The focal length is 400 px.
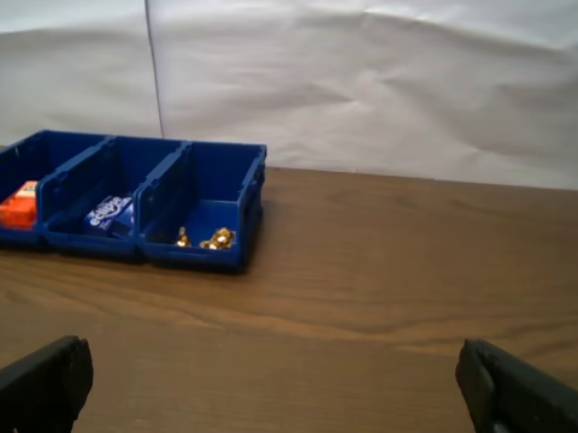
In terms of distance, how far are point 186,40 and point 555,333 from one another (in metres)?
0.545

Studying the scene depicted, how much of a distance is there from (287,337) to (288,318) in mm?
22

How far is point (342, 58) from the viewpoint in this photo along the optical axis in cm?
53.1

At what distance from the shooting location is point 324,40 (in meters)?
0.523

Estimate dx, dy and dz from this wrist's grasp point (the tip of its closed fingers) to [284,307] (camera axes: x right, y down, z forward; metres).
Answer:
(-0.001, 0.050, 0.254)

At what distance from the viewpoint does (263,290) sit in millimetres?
372

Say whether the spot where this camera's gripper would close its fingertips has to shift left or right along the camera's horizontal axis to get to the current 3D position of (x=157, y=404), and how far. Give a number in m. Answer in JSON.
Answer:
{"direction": "left", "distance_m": 0.088}

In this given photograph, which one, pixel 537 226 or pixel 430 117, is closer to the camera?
pixel 537 226

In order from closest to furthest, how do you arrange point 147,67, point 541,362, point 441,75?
point 541,362 → point 441,75 → point 147,67

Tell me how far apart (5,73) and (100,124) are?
0.543ft

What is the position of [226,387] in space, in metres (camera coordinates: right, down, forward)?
(-0.044, 0.122, 0.278)

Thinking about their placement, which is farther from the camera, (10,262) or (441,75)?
(441,75)

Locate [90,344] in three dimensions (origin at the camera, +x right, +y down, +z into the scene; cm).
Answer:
(-15.7, 10.2, 30.7)

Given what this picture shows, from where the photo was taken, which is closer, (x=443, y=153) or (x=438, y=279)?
(x=438, y=279)

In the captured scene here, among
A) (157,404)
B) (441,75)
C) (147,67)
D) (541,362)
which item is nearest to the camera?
(157,404)

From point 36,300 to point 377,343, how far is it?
0.994 feet

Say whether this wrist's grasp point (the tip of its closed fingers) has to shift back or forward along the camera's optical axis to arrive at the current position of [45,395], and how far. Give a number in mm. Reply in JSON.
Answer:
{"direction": "back", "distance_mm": 23}

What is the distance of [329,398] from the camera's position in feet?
0.903

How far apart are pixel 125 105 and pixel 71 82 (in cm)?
9.0

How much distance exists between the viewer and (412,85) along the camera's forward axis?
0.539 metres

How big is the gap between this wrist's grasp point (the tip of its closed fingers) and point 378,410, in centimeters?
20.8

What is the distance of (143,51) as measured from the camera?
55.5 cm

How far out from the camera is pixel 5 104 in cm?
63.3

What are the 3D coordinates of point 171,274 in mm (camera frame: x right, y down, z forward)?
(-116, 58, 386)

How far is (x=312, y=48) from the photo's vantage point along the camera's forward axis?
53.0cm

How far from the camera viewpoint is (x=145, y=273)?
1.266 feet

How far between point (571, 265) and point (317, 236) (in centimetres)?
27.2
